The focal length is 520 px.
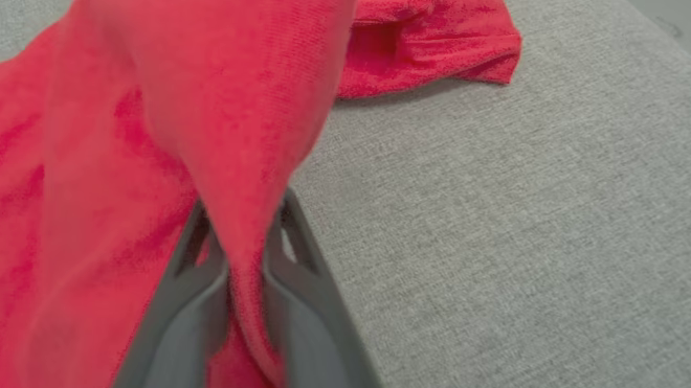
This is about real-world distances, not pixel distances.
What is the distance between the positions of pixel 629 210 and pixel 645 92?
0.206 ft

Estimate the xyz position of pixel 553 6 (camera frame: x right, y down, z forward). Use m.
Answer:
(0.100, -0.093, 0.275)

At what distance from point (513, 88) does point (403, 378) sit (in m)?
0.136

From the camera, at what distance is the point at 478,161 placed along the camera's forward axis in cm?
22.3

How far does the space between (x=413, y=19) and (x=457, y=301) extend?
0.111 metres

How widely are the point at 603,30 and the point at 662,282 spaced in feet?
0.408

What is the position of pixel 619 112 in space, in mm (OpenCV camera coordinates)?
(112, -35, 242)

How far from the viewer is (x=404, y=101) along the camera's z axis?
0.769 feet

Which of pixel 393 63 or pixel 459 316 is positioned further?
pixel 393 63

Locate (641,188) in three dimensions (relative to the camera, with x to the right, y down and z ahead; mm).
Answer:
(110, -3, 224)

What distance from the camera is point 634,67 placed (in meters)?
0.256

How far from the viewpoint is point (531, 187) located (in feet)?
0.722

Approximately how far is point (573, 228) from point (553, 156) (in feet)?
0.104

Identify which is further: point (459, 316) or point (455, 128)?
point (455, 128)

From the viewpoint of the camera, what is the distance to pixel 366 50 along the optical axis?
22.4 centimetres

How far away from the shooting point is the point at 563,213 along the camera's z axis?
215 millimetres

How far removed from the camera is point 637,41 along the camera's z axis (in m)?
0.266

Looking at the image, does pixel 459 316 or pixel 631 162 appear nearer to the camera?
pixel 459 316

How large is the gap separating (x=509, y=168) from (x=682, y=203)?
6.2 cm

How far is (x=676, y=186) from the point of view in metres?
0.226

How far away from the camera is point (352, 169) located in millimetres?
214
